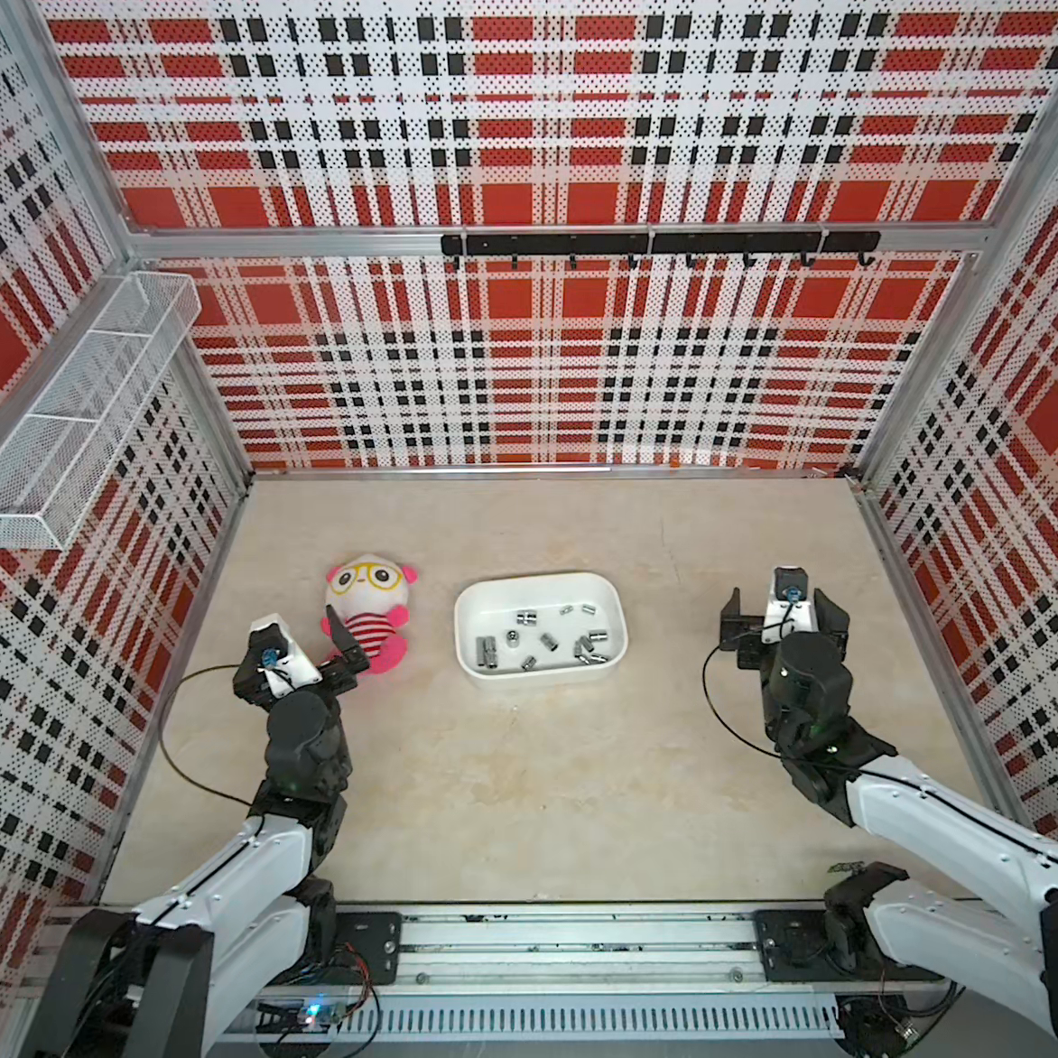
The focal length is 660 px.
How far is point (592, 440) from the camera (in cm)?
126.4
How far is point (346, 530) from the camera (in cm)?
115.1
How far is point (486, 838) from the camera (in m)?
0.836
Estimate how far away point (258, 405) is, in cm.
116.7
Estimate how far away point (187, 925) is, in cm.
45.3
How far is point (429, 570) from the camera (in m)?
1.091
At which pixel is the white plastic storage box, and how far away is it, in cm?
(508, 625), 102.8 cm
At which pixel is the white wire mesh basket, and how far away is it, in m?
(37, 493), 0.695 m
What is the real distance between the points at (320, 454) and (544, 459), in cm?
43.4
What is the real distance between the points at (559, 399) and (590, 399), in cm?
5.6
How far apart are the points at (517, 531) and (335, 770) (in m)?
0.563
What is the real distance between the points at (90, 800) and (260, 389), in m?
0.669
